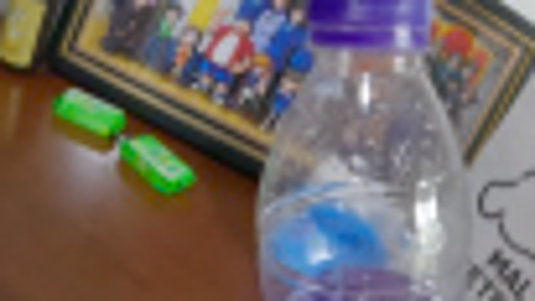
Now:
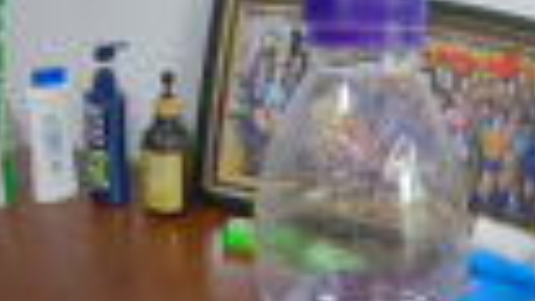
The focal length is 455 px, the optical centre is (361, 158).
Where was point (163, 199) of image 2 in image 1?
[15, 51]
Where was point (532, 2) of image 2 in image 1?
out of view
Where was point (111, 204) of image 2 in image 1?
out of view
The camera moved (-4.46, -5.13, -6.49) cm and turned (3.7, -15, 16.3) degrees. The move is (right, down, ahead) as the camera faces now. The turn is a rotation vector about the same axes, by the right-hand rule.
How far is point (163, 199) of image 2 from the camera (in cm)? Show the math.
Match in image 1: (15, 51)
Lens distortion: too large to triangulate
Estimated depth ≈ 59.3 cm
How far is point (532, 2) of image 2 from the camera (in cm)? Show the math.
Match in image 1: out of view, so can't triangulate
Estimated depth ≈ 62.1 cm
